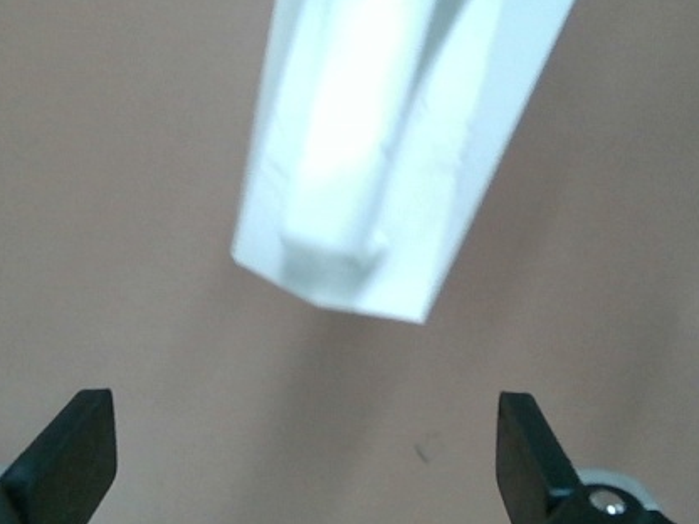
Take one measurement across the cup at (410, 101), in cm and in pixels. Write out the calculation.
Actual size ≈ 9.1 cm
Edges: (263, 70), (517, 125)
Size in the image = √((517 − 263)² + (125 − 70)²) = 260 px
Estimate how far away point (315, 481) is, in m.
0.59
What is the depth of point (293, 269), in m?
0.21
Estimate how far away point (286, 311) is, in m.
0.60
